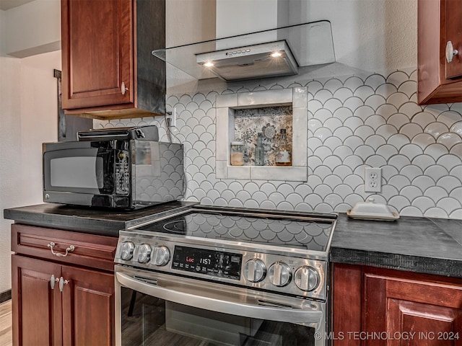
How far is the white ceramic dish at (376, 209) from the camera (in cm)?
130.9
